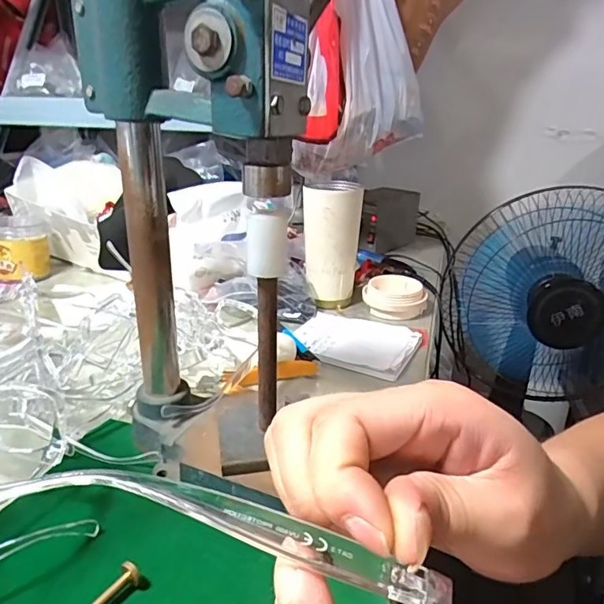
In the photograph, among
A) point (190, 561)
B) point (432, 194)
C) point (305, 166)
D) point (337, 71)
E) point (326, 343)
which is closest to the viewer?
point (190, 561)

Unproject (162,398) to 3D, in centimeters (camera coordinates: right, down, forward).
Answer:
(-11.3, 7.8, 39.3)

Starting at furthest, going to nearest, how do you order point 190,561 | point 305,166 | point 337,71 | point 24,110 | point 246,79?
point 24,110
point 305,166
point 337,71
point 190,561
point 246,79

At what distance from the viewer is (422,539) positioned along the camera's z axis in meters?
0.129

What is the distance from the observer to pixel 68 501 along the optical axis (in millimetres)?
355

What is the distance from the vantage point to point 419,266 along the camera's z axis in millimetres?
831

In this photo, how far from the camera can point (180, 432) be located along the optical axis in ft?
1.285

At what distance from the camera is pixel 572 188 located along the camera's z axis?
699mm

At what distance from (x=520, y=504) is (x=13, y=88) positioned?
3.892 ft

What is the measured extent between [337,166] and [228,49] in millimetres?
514

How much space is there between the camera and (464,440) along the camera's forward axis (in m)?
0.158

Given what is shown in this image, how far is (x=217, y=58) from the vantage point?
0.843 ft

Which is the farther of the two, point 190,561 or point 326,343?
point 326,343

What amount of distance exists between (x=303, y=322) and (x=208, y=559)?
36.0 cm

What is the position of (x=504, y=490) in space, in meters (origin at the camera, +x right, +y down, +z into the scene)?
(0.064, 0.060, 0.155)

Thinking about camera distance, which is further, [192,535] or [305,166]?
[305,166]

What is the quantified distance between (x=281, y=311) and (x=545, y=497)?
0.493 metres

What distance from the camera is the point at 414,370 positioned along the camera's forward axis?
54.1cm

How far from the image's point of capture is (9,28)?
45.14 inches

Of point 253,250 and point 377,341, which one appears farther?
point 377,341

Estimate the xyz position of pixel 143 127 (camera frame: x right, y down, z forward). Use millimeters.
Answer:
(-103, -114, 317)

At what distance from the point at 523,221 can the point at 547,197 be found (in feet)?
0.178

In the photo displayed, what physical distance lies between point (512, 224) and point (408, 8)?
387 millimetres
